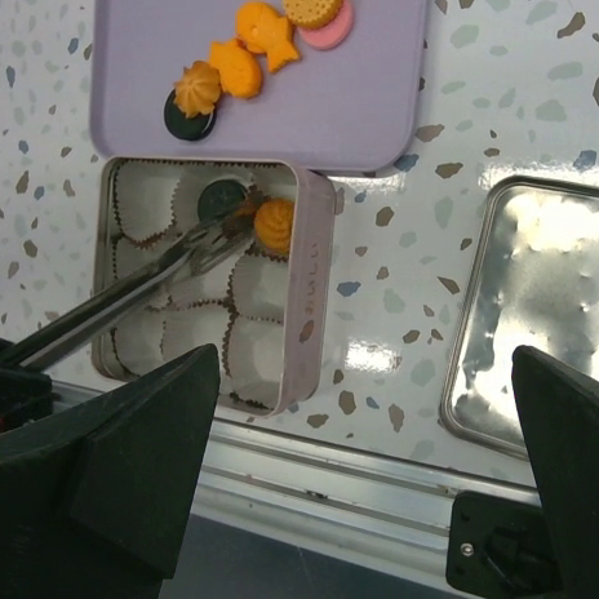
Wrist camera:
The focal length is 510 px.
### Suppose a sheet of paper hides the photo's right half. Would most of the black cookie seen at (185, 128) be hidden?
No.

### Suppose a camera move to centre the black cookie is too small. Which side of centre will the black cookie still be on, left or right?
Left.

